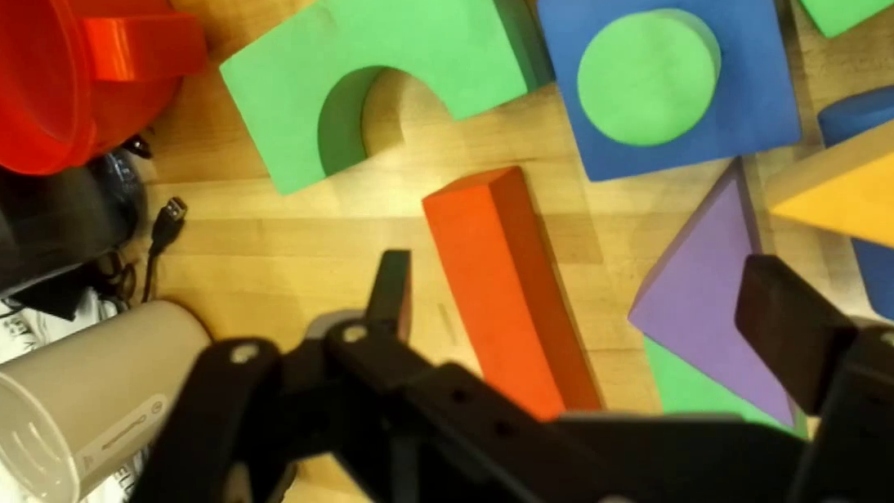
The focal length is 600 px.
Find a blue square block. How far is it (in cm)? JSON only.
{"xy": [749, 110], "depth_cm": 20.1}
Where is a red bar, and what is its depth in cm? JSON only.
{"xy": [500, 291], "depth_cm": 27.1}
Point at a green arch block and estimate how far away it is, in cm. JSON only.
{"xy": [402, 21], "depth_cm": 25.1}
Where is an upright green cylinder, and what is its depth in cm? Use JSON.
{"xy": [647, 81], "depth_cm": 17.0}
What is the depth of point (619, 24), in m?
0.171
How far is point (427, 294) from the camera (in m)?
0.338
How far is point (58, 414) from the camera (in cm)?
33.9
